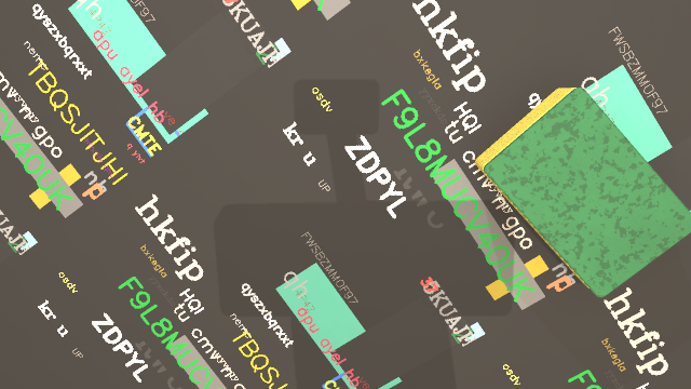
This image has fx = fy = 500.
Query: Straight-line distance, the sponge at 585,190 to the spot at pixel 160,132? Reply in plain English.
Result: Somewhere around 11.4 in.
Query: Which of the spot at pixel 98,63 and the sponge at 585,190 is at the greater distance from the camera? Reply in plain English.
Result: The spot at pixel 98,63 sits farther back.
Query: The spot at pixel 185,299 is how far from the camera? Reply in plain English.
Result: The camera is 15.2 in from the spot at pixel 185,299.
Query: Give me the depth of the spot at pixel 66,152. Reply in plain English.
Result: 14.6 in from the camera.
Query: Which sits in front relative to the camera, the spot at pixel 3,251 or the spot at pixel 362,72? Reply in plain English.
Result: That would be the spot at pixel 362,72.
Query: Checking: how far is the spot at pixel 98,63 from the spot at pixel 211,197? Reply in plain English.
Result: Estimated: 4.8 in.
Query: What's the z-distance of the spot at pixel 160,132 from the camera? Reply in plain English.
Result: It's roughly 14.2 in from the lens.
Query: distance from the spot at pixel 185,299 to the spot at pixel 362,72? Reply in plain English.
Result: It's about 8.6 in.
